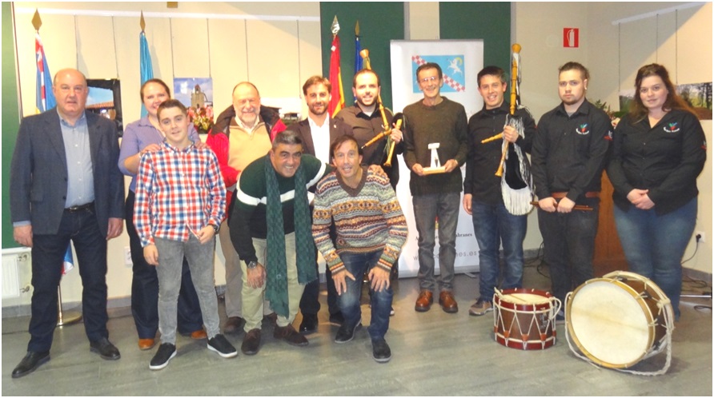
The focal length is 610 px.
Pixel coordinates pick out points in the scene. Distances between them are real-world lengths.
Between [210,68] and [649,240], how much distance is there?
3.44 m

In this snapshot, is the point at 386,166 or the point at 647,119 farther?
the point at 386,166

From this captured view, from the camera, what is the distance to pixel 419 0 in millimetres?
5328

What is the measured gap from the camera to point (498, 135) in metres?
4.00

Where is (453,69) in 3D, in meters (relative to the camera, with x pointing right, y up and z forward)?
(0.85, 1.15, 5.38)

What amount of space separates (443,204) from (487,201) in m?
0.30

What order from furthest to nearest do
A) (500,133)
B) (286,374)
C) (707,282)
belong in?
(707,282), (500,133), (286,374)

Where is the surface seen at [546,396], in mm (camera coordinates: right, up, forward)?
(902, -944, 2895)

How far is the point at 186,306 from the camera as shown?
3.90m

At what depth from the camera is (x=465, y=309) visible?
4328 mm

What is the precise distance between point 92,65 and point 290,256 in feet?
7.56

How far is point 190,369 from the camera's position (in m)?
3.34

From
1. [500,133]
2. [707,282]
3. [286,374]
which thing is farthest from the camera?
[707,282]

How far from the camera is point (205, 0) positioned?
4.82 m

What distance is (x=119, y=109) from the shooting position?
4.66 meters

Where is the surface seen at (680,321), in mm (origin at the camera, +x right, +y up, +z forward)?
(2101, -797, 3941)

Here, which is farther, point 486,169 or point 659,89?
point 486,169

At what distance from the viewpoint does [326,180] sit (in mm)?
3463

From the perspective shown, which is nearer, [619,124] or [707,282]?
[619,124]

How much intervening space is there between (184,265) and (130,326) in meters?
0.78

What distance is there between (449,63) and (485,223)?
182cm

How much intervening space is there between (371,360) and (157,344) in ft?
4.47

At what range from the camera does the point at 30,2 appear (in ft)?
14.4
